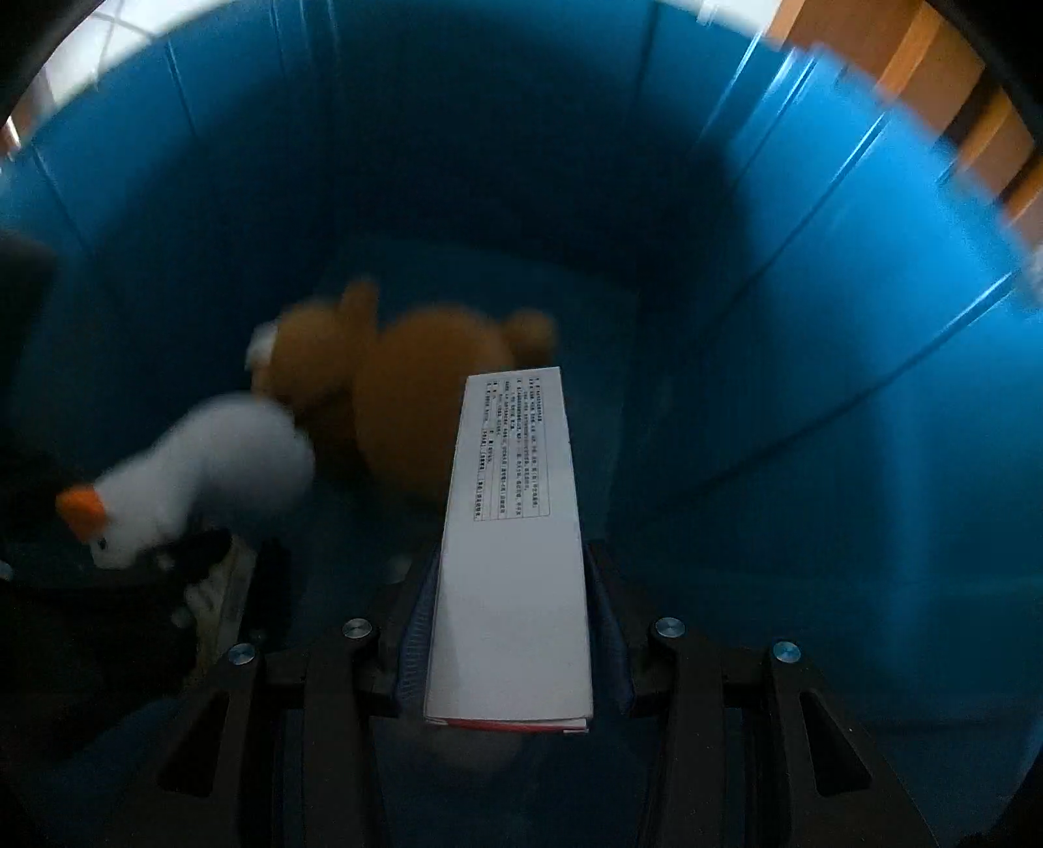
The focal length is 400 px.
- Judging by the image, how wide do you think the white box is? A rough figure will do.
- 4 cm.
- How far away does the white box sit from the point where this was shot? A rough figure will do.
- 11 cm.
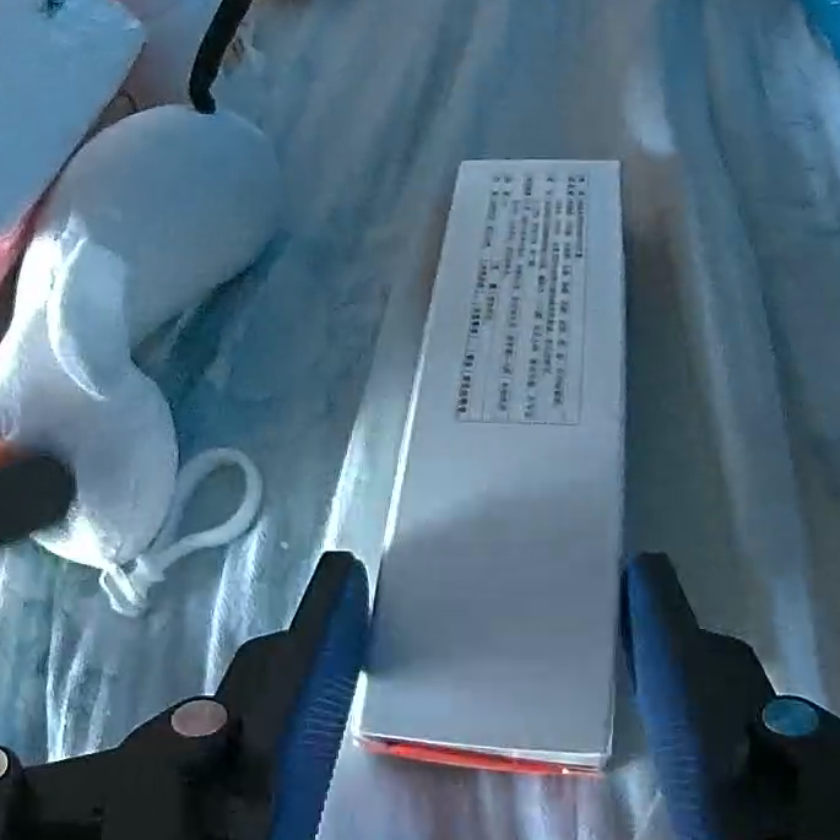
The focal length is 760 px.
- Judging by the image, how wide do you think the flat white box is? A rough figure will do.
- 4 cm.
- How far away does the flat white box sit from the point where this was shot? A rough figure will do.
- 13 cm.
